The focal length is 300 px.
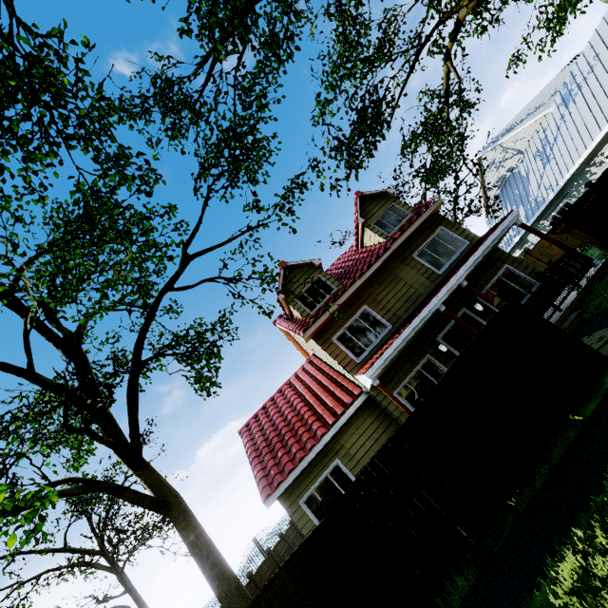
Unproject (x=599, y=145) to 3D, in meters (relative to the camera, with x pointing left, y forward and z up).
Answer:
(-15.48, 15.90, 8.27)

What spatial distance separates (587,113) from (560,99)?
9.53ft

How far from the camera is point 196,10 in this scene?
7773mm

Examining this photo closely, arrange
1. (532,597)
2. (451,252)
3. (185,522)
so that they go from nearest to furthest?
(532,597)
(185,522)
(451,252)

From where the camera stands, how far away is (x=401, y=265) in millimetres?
12852

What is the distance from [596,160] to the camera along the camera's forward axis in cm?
1645

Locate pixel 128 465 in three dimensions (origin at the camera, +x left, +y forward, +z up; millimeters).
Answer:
(5405, 9375, -4966)

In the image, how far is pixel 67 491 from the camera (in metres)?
8.82

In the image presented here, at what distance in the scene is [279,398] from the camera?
14.6m

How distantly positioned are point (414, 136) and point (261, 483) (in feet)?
58.1

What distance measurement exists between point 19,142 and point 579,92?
24.5m

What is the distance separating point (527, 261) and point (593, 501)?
19564mm

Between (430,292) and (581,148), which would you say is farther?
(581,148)

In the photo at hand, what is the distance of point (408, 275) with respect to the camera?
497 inches

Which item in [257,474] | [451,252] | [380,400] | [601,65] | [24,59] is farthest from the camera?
[601,65]

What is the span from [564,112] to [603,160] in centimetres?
375

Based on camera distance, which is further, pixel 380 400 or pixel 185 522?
pixel 380 400

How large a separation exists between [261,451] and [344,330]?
6077 millimetres

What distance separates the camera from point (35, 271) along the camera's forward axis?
26.4ft

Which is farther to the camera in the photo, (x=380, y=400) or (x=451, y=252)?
(x=451, y=252)

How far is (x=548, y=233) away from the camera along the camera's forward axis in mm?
16984

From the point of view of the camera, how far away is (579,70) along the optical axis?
16.3m

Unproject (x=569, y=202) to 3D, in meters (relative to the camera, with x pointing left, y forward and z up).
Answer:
(-16.62, 19.03, 6.33)
